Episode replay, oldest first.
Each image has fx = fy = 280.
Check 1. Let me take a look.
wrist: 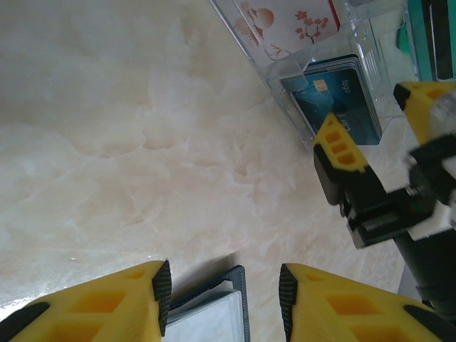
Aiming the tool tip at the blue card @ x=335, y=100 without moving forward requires 8 centimeters right and 3 centimeters up.
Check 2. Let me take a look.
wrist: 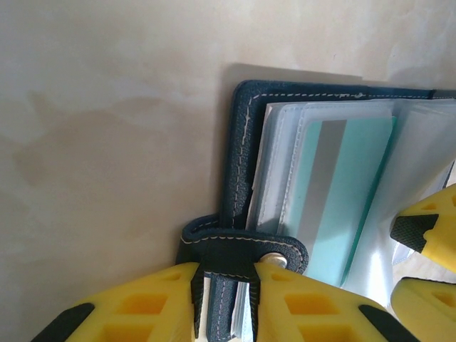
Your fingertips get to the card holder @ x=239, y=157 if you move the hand 0 centimeters right, 4 centimeters up and 0 centimeters forward.
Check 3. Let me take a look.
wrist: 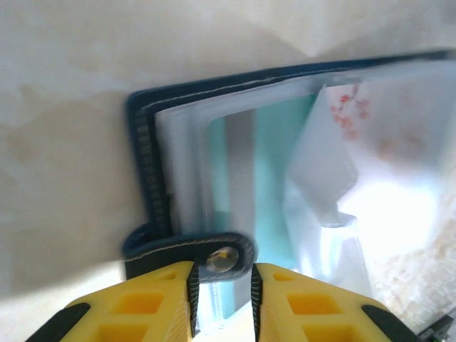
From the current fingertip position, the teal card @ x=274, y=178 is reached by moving 2 centimeters right, 2 centimeters up and 3 centimeters forward.
